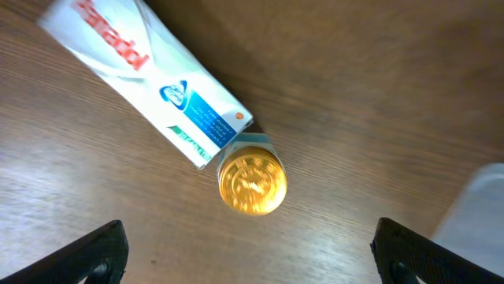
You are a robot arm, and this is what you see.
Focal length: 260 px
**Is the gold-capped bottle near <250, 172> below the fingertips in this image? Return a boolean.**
False

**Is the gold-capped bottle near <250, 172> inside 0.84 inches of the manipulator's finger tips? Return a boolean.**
False

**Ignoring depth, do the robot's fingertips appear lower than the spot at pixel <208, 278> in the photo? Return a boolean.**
False

